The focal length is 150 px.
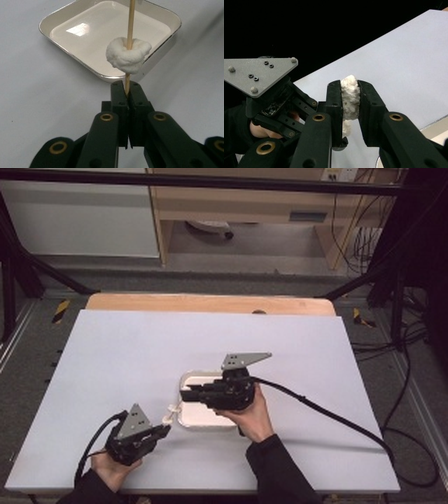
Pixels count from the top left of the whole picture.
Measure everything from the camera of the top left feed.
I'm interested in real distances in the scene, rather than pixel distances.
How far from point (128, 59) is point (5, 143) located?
135 mm

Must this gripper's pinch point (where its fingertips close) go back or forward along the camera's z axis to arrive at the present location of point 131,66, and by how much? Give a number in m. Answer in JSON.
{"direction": "back", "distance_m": 0.045}

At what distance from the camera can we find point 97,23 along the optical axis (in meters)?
0.226

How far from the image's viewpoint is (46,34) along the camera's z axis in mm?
202

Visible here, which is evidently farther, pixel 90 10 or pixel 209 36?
pixel 90 10

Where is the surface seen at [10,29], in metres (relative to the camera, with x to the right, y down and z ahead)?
(-0.151, -0.082, 0.220)

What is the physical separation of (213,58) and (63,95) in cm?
18.6

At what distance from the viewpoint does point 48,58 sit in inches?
7.39

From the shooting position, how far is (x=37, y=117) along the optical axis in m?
0.144

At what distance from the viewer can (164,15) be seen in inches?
8.73

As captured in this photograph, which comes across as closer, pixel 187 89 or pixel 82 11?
pixel 187 89

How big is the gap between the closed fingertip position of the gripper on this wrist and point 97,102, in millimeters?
47

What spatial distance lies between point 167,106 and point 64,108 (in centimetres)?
10.3

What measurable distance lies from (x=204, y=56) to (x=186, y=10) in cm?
10.4

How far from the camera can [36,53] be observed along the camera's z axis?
19.2cm

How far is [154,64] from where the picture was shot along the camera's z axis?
18.4 cm

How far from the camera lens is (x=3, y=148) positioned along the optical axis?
0.128 m

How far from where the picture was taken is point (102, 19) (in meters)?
0.230

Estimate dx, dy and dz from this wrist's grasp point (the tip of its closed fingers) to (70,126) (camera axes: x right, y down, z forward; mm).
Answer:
(-44, 32, 26)

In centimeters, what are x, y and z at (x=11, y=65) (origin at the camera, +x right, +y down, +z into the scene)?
(-12.2, -2.3, 18.1)

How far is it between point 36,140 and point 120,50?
0.381ft

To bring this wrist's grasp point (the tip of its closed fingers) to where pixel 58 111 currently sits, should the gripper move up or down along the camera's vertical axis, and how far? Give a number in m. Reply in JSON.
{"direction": "down", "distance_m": 0.020}

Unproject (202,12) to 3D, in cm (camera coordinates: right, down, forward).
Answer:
(14.5, -11.5, 24.7)

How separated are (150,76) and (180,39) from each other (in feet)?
0.268

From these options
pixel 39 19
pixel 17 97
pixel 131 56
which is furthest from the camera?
pixel 39 19

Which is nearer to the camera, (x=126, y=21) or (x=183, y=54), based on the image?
(x=183, y=54)

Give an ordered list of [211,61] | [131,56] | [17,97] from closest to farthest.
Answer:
[131,56]
[17,97]
[211,61]
